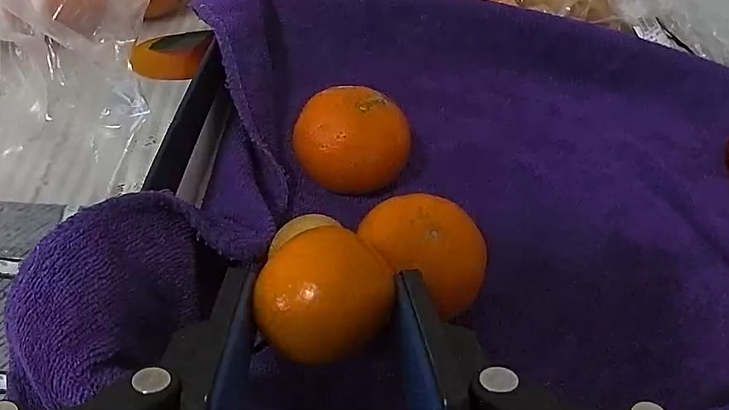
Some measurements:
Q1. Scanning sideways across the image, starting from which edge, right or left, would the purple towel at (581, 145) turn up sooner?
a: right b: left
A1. a

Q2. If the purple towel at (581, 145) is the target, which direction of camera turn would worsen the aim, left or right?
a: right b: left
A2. b

